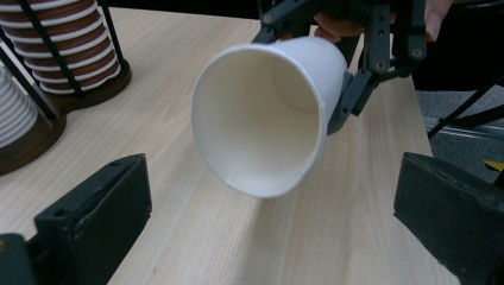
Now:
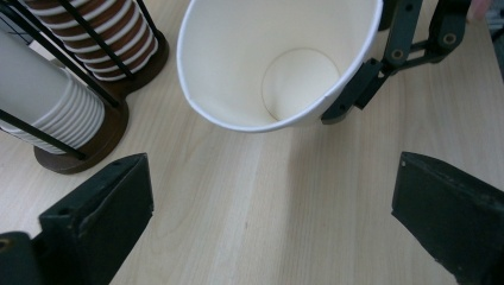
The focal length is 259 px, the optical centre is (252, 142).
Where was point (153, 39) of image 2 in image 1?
[116, 65]
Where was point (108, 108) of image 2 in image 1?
[41, 119]
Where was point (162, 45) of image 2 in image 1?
[124, 72]
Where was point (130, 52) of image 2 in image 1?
[85, 69]
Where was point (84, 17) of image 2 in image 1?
[42, 22]
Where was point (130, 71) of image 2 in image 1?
[80, 88]
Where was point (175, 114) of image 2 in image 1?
[114, 138]
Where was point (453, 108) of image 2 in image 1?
[389, 173]
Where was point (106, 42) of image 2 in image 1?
[60, 52]
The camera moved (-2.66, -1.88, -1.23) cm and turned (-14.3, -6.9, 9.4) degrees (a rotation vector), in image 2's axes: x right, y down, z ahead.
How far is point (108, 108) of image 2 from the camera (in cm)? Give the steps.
In image 1: (41, 119)
Lens distortion: small
Without the rotation = (41, 119) rotated by (14.3, 6.9, -9.4) degrees = (76, 88)
Shift in x = 76 - 108 = -32 px
Pixels from centre = 76 - 252 = -176 px
Depth = (focal length * move right - pixels from centre * move ahead) / shift = (259 * (-2.66) - (-176) * (-1.23)) / (-32) = (-688.94 - 216.48) / (-32) = -905.42 / (-32) = 28.3 cm
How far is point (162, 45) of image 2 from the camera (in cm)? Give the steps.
In image 1: (124, 72)
Lens distortion: small
Without the rotation = (124, 72) rotated by (14.3, 6.9, -9.4) degrees = (136, 24)
Shift in x = 136 - 162 = -26 px
Pixels from centre = 136 - 252 = -116 px
Depth = (focal length * move right - pixels from centre * move ahead) / shift = (259 * (-2.66) - (-116) * (-1.23)) / (-26) = (-688.94 - 142.68) / (-26) = -831.62 / (-26) = 32.0 cm
